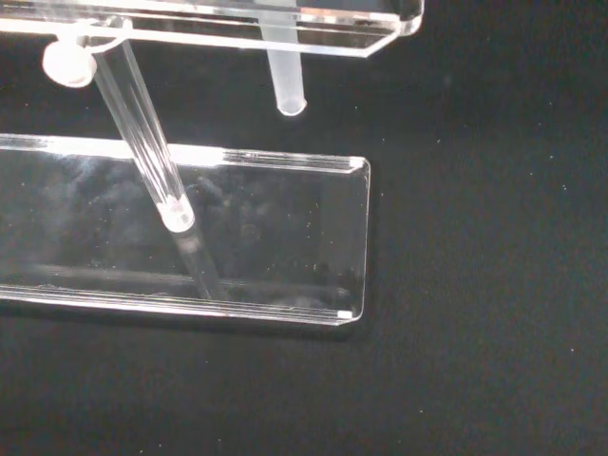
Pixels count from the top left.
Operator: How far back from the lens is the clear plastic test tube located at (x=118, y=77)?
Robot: 204mm.
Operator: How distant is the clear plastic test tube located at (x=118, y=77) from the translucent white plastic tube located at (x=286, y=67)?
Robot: 61mm.
